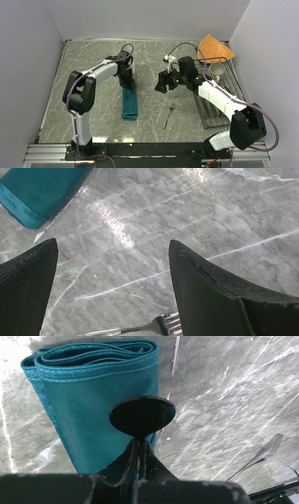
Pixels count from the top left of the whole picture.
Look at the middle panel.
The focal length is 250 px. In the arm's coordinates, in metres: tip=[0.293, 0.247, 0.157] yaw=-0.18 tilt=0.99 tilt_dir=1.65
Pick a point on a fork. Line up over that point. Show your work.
Fork: at (105, 334)
Spot straight below the gripper: (164, 239)
Gap right in the picture ≈ -0.073 m
Gap up in the picture ≈ -0.118 m
Picture right, in the arm's axes = (cos(yaw), sin(yaw)) = (cos(-0.18), sin(-0.18)) = (0.984, -0.179)
Picture up, in the arm's axes = (-sin(yaw), cos(yaw)) = (0.179, 0.984)
Move = gap right × picture right + gap up × picture up = -0.073 × (0.984, -0.179) + (-0.118) × (0.179, 0.984) = (-0.093, -0.103) m
Goal = tip + move = (0.293, 0.247) + (-0.093, -0.103) = (0.200, 0.144) m
Distance to move = √((-0.093)² + (-0.103)²) = 0.139 m
Lined up to begin with (within 0.02 m)? 0.139 ≥ 0.02, so no
